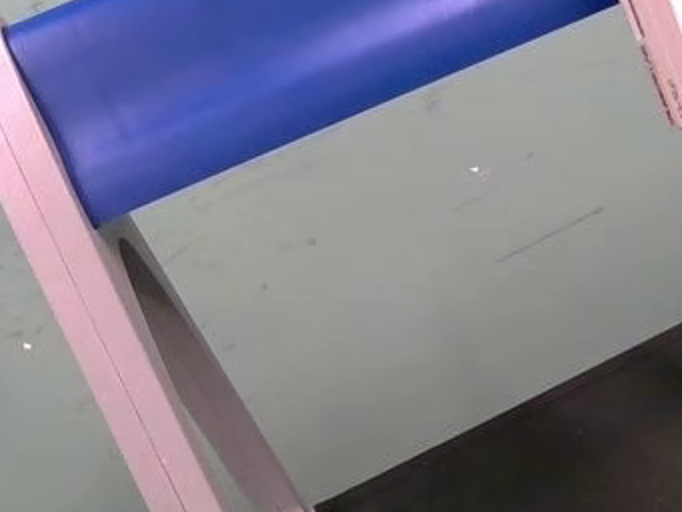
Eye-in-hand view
Based on this photo, what's the distance between the spot at (445,137) and the spot at (345,293)? Answer in inches.
6.2 in
Which is farther from the spot the photo was taken from, the spot at (193,53) or the spot at (375,453)?
The spot at (375,453)
If I'm looking through this camera, how far away is the spot at (293,257)? Answer in inches.
26.6 in
Give the 3D distance separating the spot at (129,345) and the spot at (375,453). Answer in inches.
19.2 in
what depth is the spot at (129,345) at
Answer in inches.
10.6 in
At what distance from the camera does the spot at (345,293) appear? Answer in inches.
27.0 in
What depth would a depth sensor at the camera report for the spot at (445,137)? Answer in inches.
26.2 in
